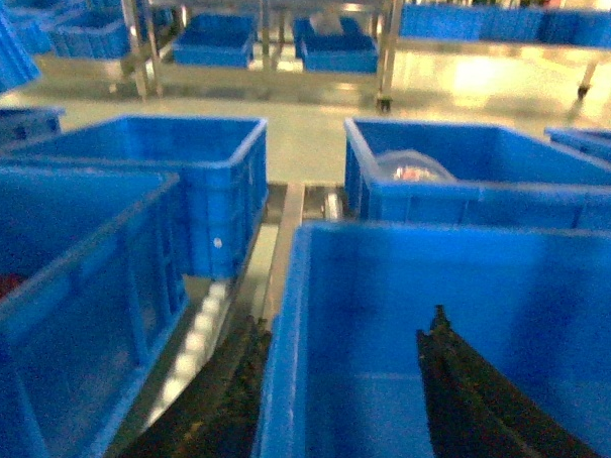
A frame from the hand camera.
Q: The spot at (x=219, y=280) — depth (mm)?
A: 561 mm
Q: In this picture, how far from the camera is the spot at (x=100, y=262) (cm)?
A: 30.6 cm
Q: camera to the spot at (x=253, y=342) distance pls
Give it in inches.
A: 3.4 in
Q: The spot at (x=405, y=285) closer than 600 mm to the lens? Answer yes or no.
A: yes
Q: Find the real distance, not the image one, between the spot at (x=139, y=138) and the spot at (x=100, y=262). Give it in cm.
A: 68.1 cm
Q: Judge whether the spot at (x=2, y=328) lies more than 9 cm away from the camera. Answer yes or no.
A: yes
